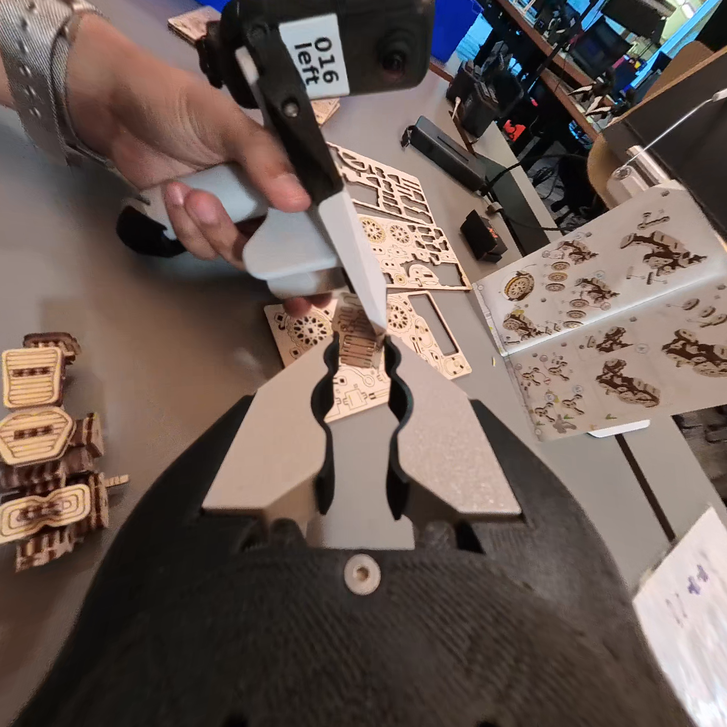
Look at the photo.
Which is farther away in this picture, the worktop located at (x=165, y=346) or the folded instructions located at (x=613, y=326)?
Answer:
The folded instructions
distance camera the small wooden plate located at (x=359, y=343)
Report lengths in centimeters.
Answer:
About 15.3 cm
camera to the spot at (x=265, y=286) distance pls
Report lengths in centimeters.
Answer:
About 22.0 cm
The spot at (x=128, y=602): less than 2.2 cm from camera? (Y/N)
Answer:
N
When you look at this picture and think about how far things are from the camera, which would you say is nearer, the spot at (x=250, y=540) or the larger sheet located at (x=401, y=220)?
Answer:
The spot at (x=250, y=540)
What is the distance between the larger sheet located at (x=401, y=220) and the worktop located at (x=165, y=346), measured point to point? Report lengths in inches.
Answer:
About 10.8 in
